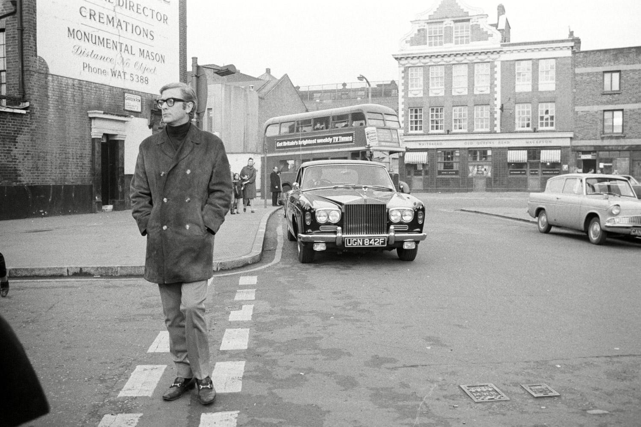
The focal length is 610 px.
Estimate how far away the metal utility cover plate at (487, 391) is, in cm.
396.7
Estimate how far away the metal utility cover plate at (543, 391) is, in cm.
400.8
